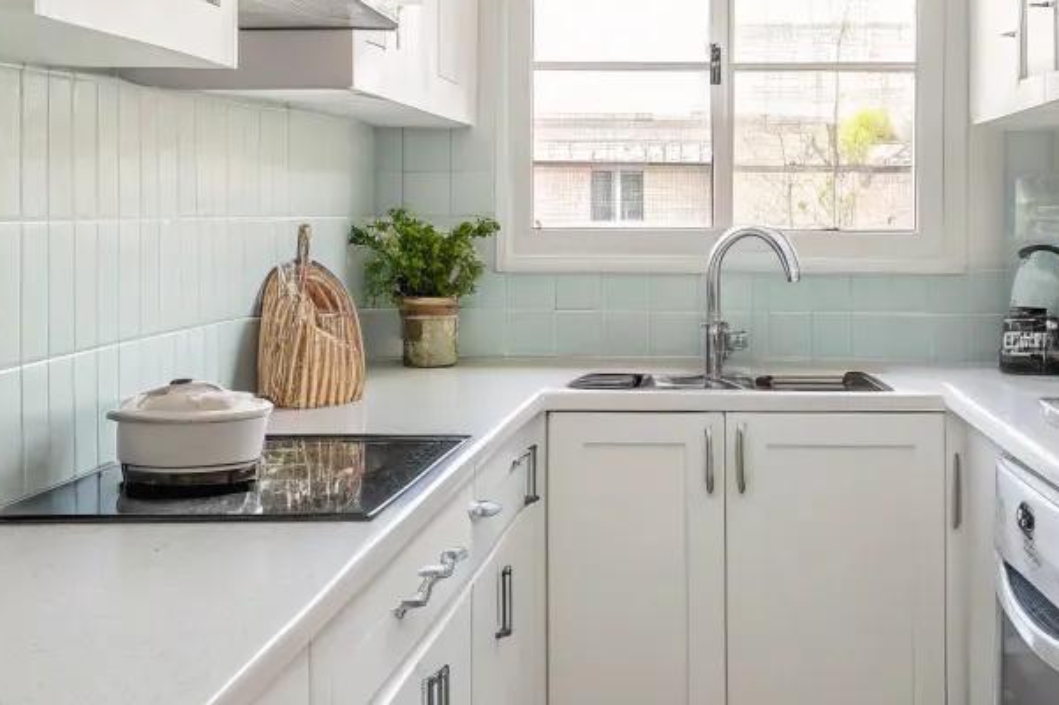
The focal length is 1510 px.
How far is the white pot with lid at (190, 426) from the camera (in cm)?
189.5
